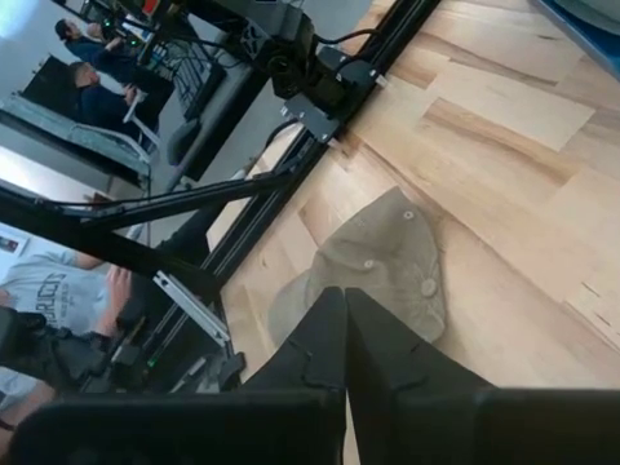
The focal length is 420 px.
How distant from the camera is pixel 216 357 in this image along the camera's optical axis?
2.048ft

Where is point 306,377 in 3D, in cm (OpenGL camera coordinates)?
(-0.1, -2.1, -6.1)

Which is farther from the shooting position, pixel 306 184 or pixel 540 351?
pixel 306 184

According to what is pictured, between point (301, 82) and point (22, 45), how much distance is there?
15.747ft

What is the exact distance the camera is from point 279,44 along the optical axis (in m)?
0.521

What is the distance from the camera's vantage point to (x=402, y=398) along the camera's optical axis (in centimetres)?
6.1

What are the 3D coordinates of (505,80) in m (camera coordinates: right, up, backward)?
(0.198, 0.153, -0.424)

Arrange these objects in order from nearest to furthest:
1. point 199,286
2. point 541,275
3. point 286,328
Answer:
point 541,275 → point 286,328 → point 199,286

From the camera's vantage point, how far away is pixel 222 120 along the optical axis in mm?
938

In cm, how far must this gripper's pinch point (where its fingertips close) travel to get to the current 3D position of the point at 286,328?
36.5

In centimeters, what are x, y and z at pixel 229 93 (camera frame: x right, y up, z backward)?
(-18.0, 30.8, -92.8)

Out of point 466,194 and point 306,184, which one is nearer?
point 466,194

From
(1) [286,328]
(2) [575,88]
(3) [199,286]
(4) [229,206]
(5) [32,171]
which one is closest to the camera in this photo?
(2) [575,88]

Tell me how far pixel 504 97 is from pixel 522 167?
0.090 m

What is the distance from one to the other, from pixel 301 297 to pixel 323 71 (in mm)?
325

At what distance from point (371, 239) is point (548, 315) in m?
0.164

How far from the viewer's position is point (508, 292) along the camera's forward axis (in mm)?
331

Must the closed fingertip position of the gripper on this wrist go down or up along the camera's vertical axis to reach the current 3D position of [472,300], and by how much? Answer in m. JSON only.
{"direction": "down", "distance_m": 0.038}

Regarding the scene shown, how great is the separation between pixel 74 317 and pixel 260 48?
4.090 ft

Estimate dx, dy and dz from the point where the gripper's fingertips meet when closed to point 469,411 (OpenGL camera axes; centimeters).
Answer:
(0.7, 0.1, 6.7)

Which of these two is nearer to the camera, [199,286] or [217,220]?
[199,286]

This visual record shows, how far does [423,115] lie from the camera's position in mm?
497

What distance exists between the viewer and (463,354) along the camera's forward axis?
338mm

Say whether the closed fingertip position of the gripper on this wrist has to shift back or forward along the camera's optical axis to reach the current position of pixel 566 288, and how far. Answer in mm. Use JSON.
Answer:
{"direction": "forward", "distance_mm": 191}

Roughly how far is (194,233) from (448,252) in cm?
63.1

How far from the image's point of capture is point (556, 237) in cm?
32.1

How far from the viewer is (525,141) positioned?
37.8cm
